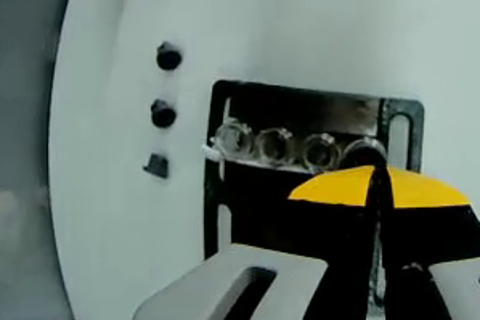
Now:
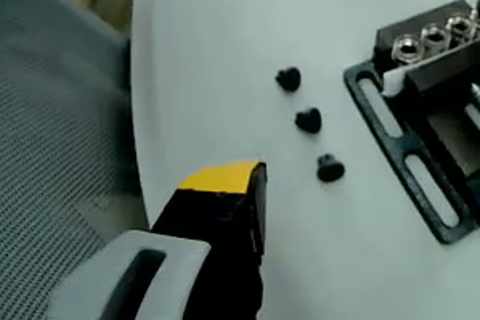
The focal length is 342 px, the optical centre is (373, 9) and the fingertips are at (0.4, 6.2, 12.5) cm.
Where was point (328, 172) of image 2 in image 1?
[157, 166]
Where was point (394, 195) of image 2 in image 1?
[197, 222]
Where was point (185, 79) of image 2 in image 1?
out of view
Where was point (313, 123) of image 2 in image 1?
[165, 119]
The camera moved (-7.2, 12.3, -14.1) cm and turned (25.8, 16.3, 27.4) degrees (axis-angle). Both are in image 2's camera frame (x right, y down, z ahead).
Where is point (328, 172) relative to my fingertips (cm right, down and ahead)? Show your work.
Same point in image 1: (157, 166)
Lens distortion: too large to triangulate
Depth ~ 19.8 cm
Right of the camera ~ -2.9 cm
Down from the camera ~ 10.3 cm
From the fingertips = (right, down, depth) - fingertips = (-2.9, 10.3, 19.8) - (0.4, 6.2, 12.5) = (-3.3, 4.1, 7.3) cm
Between the fingers? no
